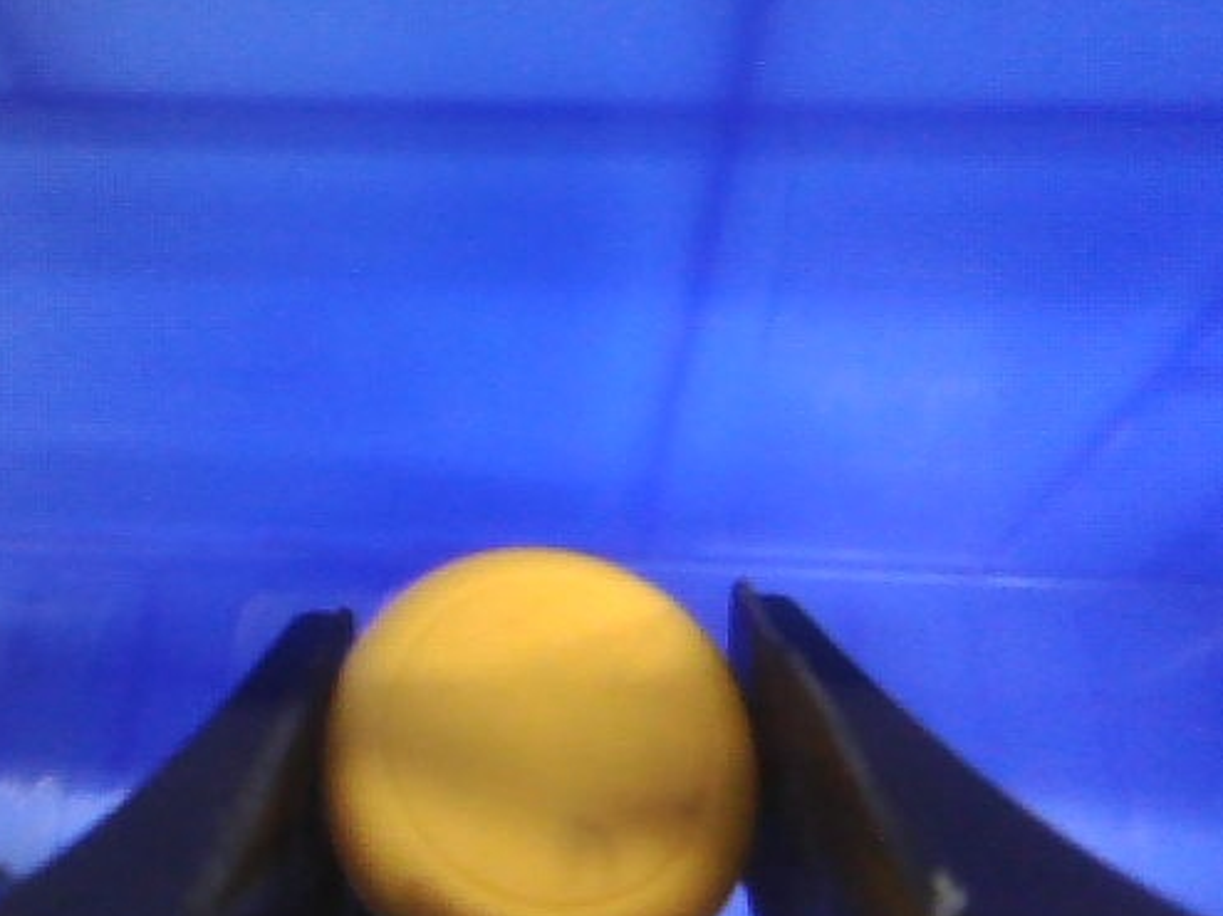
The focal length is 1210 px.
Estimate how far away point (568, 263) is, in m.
0.134
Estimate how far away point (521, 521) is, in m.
0.193
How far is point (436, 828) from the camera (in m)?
0.091
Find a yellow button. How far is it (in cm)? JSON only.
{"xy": [540, 781], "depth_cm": 9.3}
